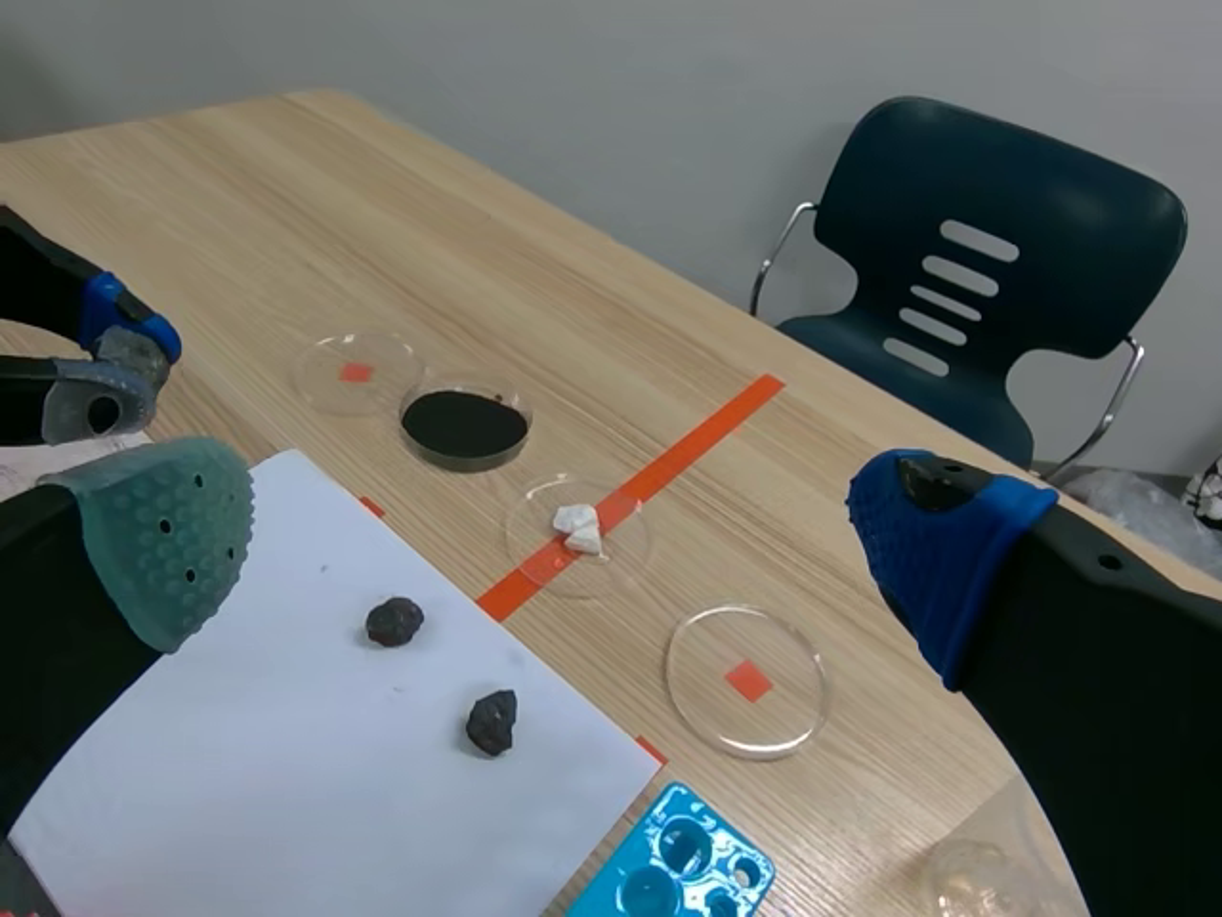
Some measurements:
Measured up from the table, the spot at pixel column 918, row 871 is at 0 cm.
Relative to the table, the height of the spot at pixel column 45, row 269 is 22 cm.
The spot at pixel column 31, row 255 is 22 cm above the table.
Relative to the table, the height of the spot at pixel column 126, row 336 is 20 cm.
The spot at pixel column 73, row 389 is 21 cm above the table.
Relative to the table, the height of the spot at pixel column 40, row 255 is 22 cm.
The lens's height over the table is 36 cm.
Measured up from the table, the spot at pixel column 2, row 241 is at 22 cm.
